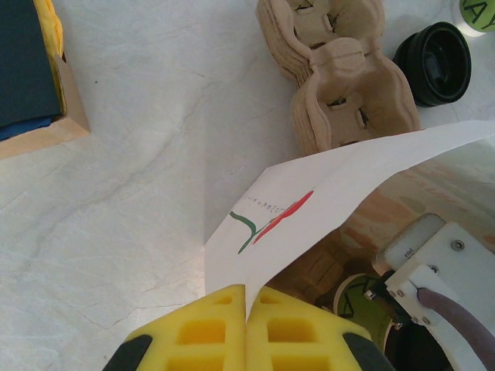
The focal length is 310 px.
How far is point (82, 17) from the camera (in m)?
0.325
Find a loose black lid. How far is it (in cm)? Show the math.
Pixel: (437, 62)
Opposite edges: (419, 31), (456, 101)
Span in pixels = √((456 − 419)² + (101 − 31)²) = 79 px
True span ≈ 9.0 cm
Depth = focal length × true span ÷ span in pixels = 310 × 9.0 ÷ 79 = 35.3 cm
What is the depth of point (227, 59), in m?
0.347
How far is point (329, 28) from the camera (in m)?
0.314
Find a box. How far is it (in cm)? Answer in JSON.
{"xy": [31, 77], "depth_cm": 26.6}
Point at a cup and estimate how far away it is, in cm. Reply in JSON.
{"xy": [360, 305], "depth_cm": 25.1}
